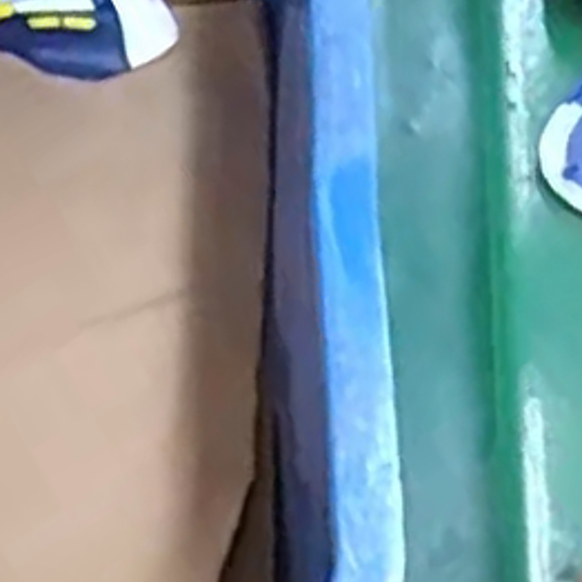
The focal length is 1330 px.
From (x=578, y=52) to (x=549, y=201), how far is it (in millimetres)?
76

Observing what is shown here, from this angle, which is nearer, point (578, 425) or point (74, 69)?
point (578, 425)

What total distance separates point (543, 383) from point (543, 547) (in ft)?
0.20

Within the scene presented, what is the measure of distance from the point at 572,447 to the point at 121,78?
0.36m

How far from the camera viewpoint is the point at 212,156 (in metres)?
0.69

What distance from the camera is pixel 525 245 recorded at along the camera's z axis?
0.50m

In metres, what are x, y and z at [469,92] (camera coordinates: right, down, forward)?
(0.072, -0.080, 0.536)

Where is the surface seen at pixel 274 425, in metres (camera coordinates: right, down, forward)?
(-0.007, 0.060, 0.596)

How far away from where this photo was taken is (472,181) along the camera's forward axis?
1.676 feet

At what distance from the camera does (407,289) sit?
0.48 m

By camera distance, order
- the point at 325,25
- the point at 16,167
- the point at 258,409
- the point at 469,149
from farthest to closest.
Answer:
the point at 16,167
the point at 258,409
the point at 469,149
the point at 325,25

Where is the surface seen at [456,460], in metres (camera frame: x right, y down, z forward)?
(0.057, 0.058, 0.454)

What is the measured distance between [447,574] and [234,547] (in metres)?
0.15

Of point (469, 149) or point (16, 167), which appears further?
point (16, 167)

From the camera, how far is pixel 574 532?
0.44 metres

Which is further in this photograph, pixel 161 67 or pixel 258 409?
pixel 161 67

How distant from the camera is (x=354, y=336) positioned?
0.40 metres

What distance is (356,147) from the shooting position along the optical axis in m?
0.44

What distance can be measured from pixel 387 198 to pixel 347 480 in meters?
0.15

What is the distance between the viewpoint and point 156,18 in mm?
742

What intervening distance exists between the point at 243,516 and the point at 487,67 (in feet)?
0.71

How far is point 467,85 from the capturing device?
538 mm

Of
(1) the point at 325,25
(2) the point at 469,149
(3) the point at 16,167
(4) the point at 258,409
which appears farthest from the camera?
(3) the point at 16,167
